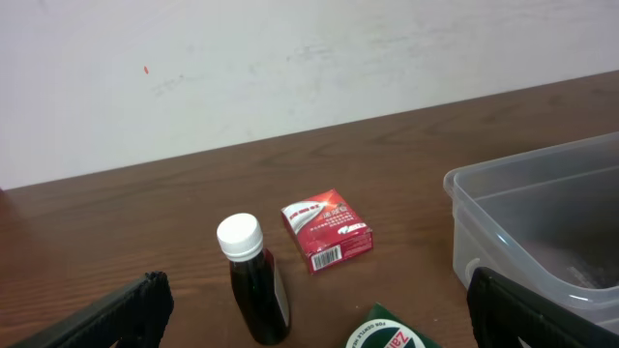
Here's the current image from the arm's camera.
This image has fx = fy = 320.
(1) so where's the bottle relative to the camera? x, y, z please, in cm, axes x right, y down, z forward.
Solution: (-3.9, 8.6, 23.1)
